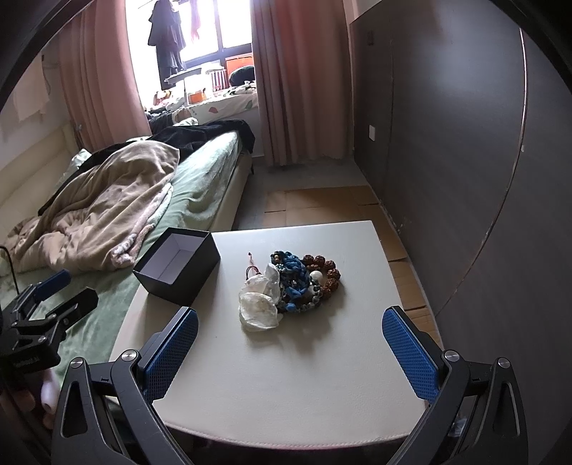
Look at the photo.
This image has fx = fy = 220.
> Measure the straight-line distance from the spot at (358, 279) to the spot at (385, 350). Measure in centimeters. Answer in a sentence.
The distance separating the spot at (358, 279) and the spot at (385, 350) is roughly 12 cm.
> Measure the straight-line distance from the spot at (196, 114) to the spot at (326, 275). Measure in centimeters. Answer in a sentence.
The distance separating the spot at (196, 114) and the spot at (326, 275) is roughly 175 cm.
> Measure the straight-line distance from the spot at (290, 158) to the spot at (424, 401). Measure in centimeters. Answer in a sentence.
The distance separating the spot at (290, 158) and the spot at (424, 401) is roughly 168 cm.
> Figure out whether the spot at (196, 114) or the spot at (326, 275) is nearer the camera. Answer in a sentence.
Measured from the camera, the closer of the spot at (326, 275) and the spot at (196, 114) is the spot at (326, 275).
> Tell me the distance from the camera to the spot at (290, 158). Measure in centimeters. Answer in a sentence.
Relative to the camera, the spot at (290, 158) sits at a depth of 161 cm.
> Camera-to-spot at (385, 350) range, in centimeters? Answer in a sentence.
The spot at (385, 350) is at a depth of 23 cm.
> Which one's nearer, the spot at (358, 279) or the spot at (328, 413)? Answer in a sentence.
Between the spot at (328, 413) and the spot at (358, 279), the nearer to the camera turns out to be the spot at (328, 413).
